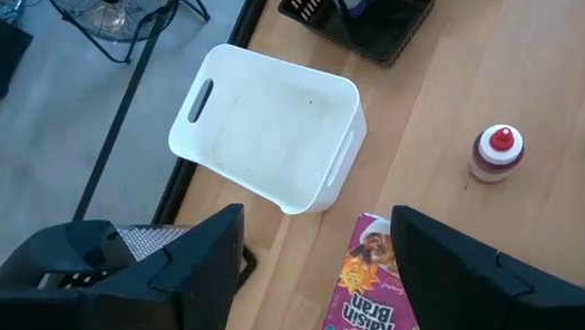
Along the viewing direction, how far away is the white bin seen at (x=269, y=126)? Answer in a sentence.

In camera coordinates, the white bin seen at (x=269, y=126) has a depth of 451 mm.

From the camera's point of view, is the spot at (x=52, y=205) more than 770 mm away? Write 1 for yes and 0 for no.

1

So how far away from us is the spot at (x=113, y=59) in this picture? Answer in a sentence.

In this image, the depth of the spot at (x=113, y=59) is roughly 1814 mm.

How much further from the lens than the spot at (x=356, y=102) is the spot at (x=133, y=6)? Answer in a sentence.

From the viewpoint, the spot at (x=133, y=6) is farther than the spot at (x=356, y=102) by approximately 1252 mm.

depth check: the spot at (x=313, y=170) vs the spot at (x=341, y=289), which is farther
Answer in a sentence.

Of the two, the spot at (x=313, y=170) and the spot at (x=341, y=289), the farther is the spot at (x=313, y=170).

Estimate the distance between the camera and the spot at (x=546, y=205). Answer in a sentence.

The range from the camera to the spot at (x=546, y=205) is 328 mm.

